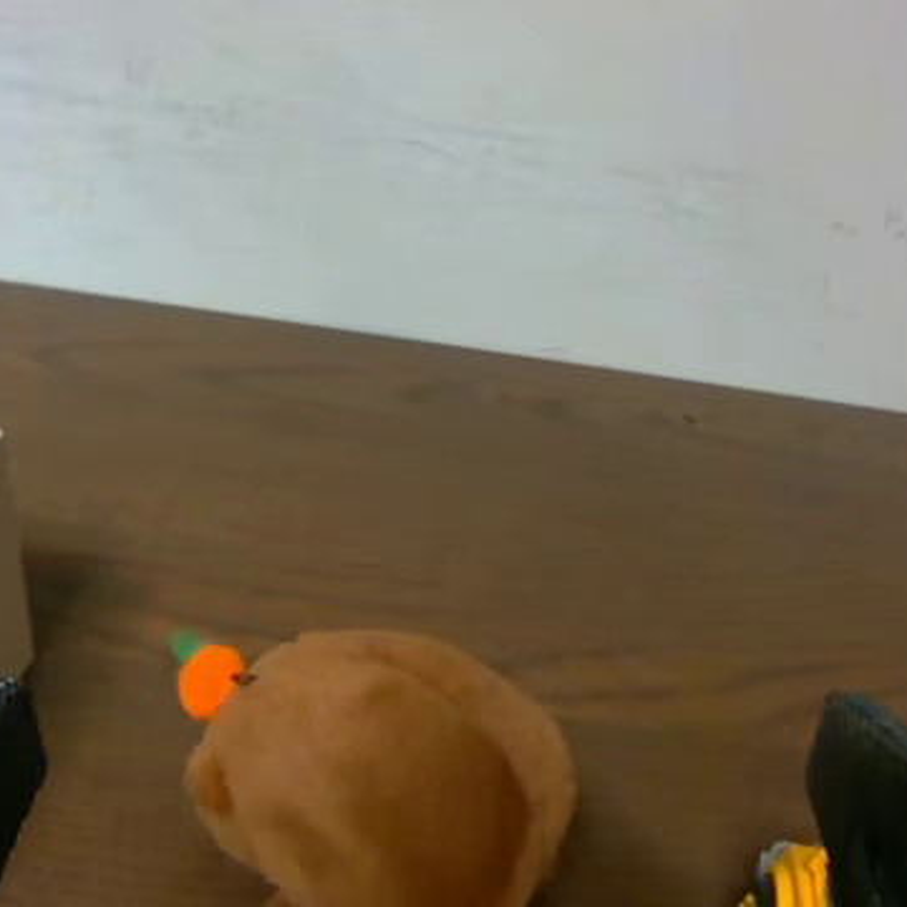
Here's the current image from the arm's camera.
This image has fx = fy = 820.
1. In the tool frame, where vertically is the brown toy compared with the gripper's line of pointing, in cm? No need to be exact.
down by 8
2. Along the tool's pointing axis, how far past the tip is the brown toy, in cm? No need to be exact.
7
